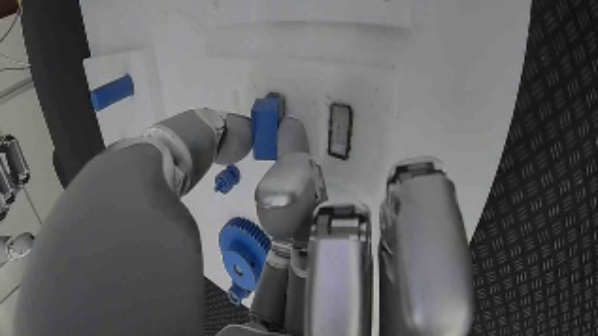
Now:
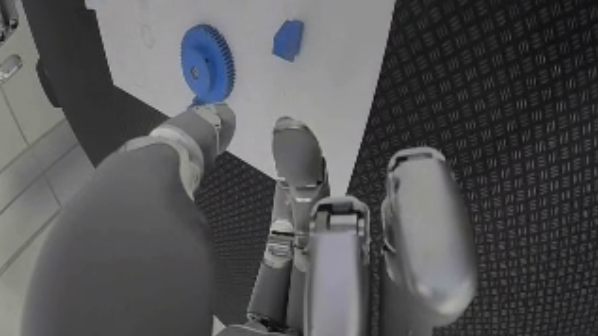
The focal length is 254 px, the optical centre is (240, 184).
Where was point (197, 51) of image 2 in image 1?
[240, 253]
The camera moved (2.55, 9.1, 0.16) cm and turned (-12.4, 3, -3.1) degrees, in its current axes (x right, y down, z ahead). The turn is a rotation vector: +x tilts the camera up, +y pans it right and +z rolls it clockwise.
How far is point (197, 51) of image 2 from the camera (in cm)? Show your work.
Same point in image 1: (240, 253)
Lens distortion: too large to triangulate
Depth by eye ≈ 20.3 cm
